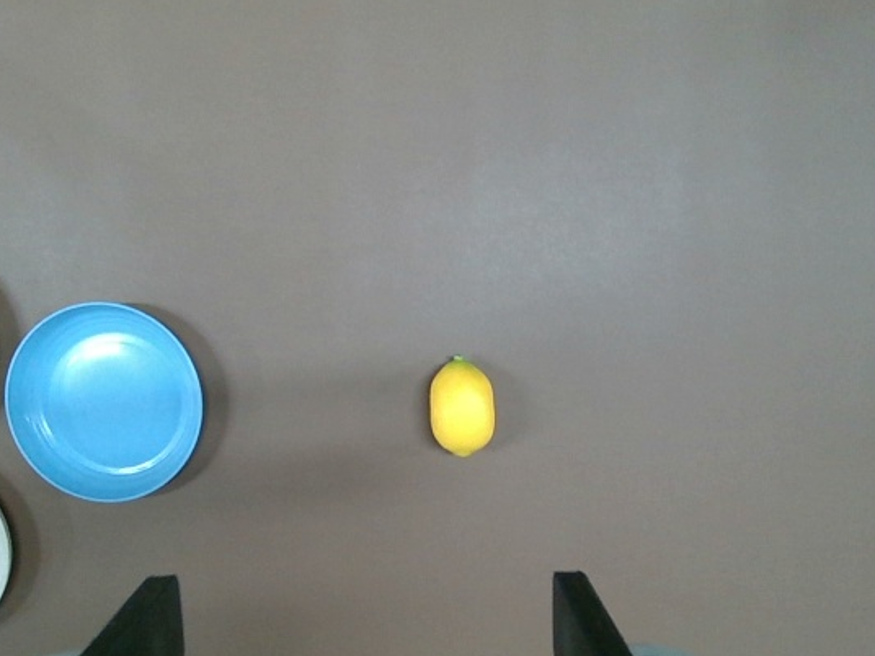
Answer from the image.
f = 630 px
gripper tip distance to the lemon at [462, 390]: 396 millimetres
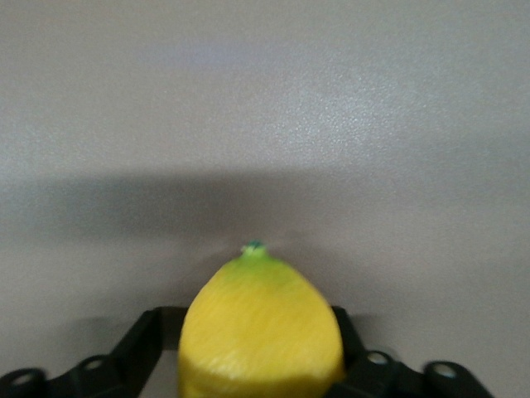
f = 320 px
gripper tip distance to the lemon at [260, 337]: 61 millimetres
